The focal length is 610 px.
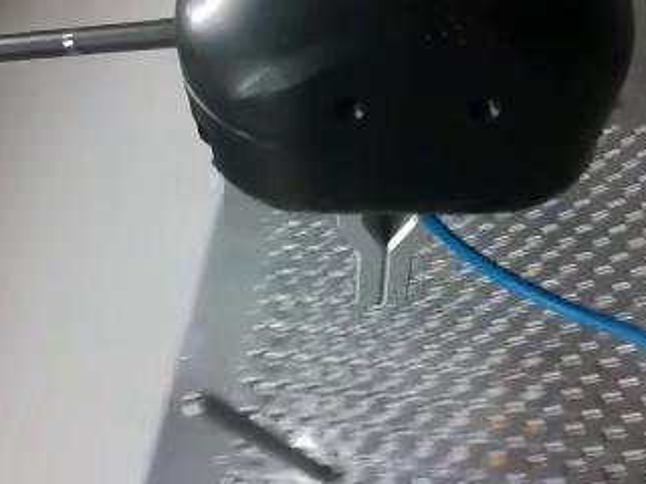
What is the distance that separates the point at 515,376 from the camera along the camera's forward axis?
1.170 feet

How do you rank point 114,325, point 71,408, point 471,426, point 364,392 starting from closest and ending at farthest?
point 471,426 → point 364,392 → point 71,408 → point 114,325

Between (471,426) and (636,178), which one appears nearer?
(471,426)

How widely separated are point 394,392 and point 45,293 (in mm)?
300

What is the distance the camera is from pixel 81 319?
474mm

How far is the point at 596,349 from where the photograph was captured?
0.35 meters

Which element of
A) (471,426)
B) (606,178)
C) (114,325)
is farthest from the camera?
(114,325)

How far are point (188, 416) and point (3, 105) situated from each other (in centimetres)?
43.2

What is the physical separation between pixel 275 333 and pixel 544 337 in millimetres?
172

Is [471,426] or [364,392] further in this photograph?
[364,392]

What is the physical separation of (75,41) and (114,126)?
0.14m

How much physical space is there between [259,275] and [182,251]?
0.277 ft

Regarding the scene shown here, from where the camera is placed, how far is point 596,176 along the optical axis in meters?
0.41

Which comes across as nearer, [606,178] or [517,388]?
[517,388]

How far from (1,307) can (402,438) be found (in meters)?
0.35

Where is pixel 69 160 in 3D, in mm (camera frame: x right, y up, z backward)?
(-243, 78, -599)

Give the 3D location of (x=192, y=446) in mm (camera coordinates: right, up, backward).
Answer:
(-83, -131, -390)

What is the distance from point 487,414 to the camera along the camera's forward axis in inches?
13.78

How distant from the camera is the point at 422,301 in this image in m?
0.40

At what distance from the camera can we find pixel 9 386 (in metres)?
0.46

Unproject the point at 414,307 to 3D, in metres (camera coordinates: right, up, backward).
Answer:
(0.060, -0.043, -0.396)

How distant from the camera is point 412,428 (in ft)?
1.17

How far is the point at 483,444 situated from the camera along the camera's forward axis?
34.3 cm
